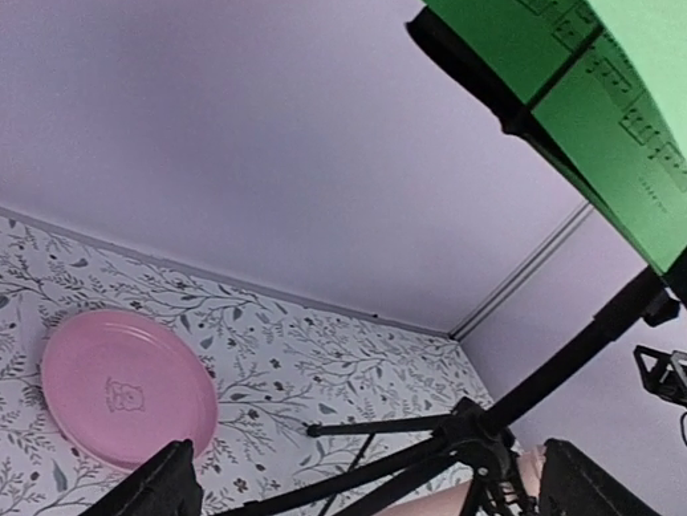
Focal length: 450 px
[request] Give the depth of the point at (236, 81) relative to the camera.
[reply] 50.8 centimetres
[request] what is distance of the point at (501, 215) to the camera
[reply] 88.2 centimetres
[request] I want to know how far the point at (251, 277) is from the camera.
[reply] 75.0 centimetres
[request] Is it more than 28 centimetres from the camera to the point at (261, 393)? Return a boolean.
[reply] true
